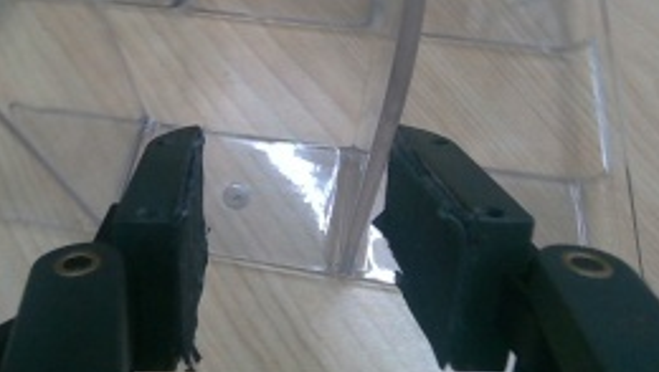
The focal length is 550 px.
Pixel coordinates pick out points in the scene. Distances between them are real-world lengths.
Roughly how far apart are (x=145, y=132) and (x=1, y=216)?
5.9 cm

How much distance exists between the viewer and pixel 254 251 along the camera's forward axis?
185mm

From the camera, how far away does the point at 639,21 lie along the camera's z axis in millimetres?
233

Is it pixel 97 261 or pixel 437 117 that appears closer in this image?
pixel 97 261

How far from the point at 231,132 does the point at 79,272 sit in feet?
0.46

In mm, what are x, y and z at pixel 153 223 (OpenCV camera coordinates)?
(-24, 5, 72)

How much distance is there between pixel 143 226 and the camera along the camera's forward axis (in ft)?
0.24

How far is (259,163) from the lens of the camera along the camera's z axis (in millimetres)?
198

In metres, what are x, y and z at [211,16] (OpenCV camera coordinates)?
(-0.050, -0.071, 0.223)

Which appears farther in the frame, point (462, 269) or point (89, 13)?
point (89, 13)

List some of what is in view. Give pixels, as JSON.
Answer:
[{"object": "curved wall", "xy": [389, 89]}]

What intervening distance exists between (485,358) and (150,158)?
0.06 m

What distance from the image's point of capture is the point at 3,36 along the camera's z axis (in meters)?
0.21

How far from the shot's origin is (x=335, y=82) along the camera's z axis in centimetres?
21.3

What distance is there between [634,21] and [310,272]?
0.17 m

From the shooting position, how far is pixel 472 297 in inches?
3.08

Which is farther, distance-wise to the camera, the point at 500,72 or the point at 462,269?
the point at 500,72

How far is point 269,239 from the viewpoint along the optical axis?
0.614 feet
